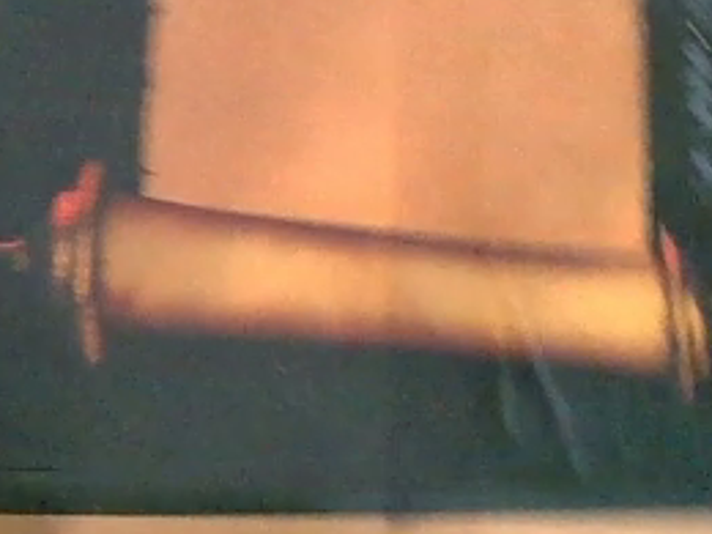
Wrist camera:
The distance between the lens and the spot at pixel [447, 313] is 114 mm.
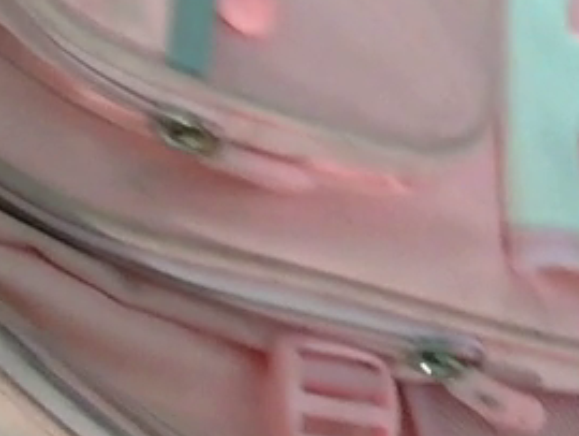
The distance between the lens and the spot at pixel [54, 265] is 180 mm.
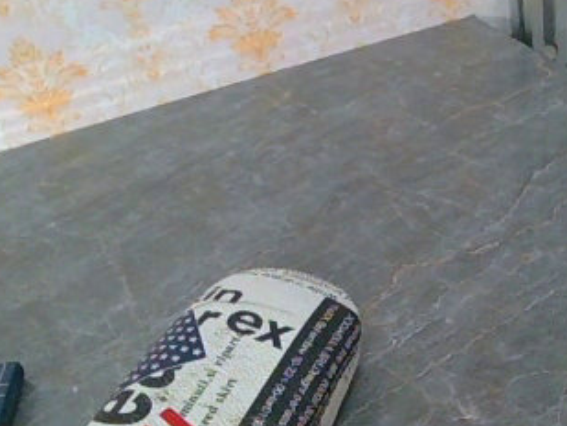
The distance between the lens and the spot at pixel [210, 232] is 354 mm.
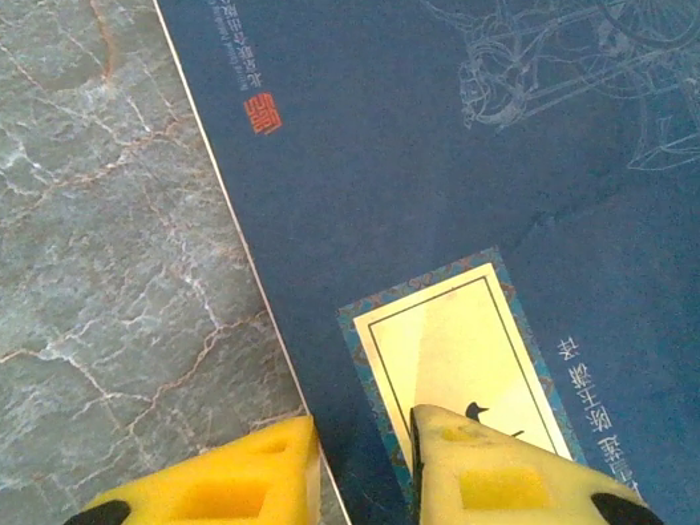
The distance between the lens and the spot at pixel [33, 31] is 102 mm.
